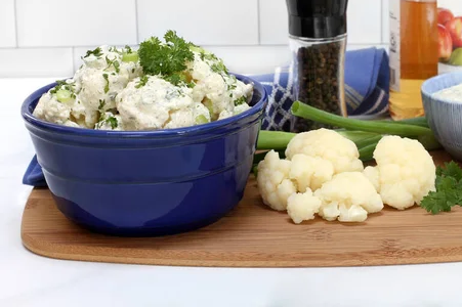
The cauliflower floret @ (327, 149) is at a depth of 4 ft.
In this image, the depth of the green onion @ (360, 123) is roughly 4 ft.
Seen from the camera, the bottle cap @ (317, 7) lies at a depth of 4 ft.
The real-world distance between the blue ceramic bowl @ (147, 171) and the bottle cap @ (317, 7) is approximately 1 ft.
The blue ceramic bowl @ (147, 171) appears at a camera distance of 4 ft.
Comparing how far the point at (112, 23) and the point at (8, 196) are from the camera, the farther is the point at (112, 23).
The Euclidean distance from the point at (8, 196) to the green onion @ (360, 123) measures 1 ft.
